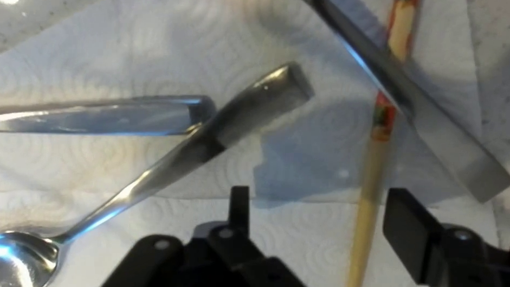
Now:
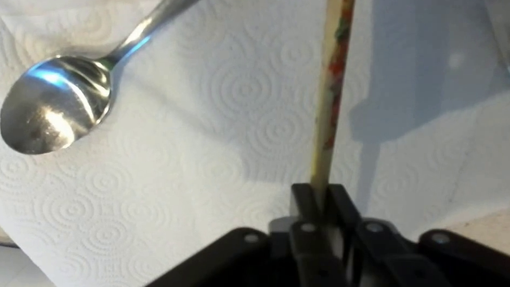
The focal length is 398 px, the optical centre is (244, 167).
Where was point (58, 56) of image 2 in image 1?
[11, 231]
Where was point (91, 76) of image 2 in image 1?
[40, 251]
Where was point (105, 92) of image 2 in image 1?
[51, 265]
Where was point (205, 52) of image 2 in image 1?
hidden
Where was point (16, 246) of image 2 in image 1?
out of view
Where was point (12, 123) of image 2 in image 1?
out of view
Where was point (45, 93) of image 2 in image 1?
out of view
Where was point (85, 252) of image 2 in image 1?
out of view
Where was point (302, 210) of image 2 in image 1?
on the gripper
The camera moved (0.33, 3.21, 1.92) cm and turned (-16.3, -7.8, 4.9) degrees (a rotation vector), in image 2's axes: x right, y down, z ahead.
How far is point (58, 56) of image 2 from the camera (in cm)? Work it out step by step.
Match in image 1: (11, 231)
Lens distortion: small
Corrected for the turn = (11, 231) rotated by (16.3, 7.8, -4.9) degrees = (82, 133)
Disparity in y = 133 − 56 = 77 px
Pixels from centre = 133 − 167 = -34 px
Depth = (focal length × move down − pixels from centre × move ahead) / disparity = (398 × 3.21 − (-34) × 1.92) / 77 = (1277.58 − (-65.28)) / 77 = 1342.86 / 77 = 17.4 cm
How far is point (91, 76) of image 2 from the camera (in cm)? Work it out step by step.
Match in image 1: (40, 251)
Lens distortion: small
Corrected for the turn = (40, 251) rotated by (16.3, 7.8, -4.9) degrees = (111, 149)
Disparity in y = 149 − 76 = 73 px
Pixels from centre = 149 − 167 = -18 px
Depth = (focal length × move down − pixels from centre × move ahead) / disparity = (398 × 3.21 − (-18) × 1.92) / 73 = (1277.58 − (-34.56)) / 73 = 1312.14 / 73 = 18.0 cm
